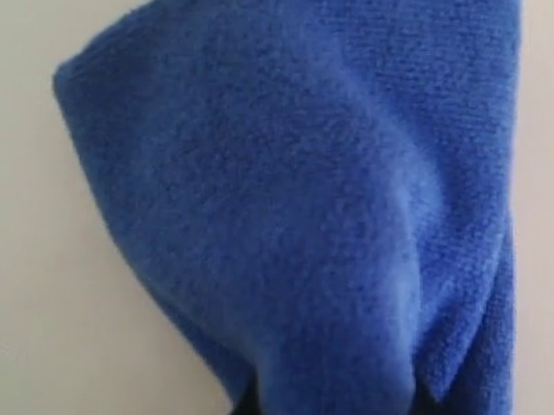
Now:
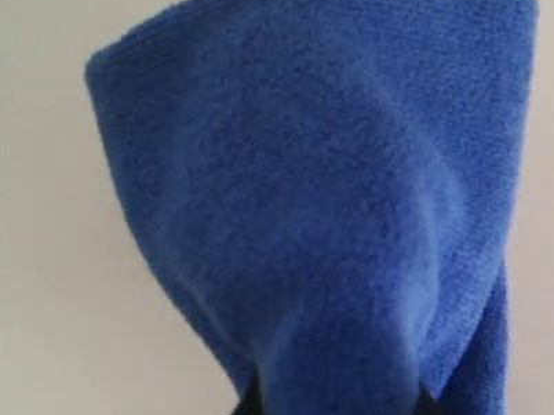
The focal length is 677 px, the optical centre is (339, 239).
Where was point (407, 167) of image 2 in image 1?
moved
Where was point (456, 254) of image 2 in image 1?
moved
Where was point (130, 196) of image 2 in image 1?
moved
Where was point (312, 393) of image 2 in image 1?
moved
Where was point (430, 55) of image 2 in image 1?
moved
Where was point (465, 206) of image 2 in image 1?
moved
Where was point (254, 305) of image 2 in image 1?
moved
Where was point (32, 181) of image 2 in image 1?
out of view
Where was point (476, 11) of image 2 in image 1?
moved
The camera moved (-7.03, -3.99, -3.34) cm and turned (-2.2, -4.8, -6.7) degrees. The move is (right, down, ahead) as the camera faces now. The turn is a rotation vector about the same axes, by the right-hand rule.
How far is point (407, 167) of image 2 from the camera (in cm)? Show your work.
Match in image 1: it moved, so can't triangulate
Estimated depth ~ 10.9 cm
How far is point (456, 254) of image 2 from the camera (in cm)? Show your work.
Match in image 1: it moved, so can't triangulate
Estimated depth ~ 11.6 cm
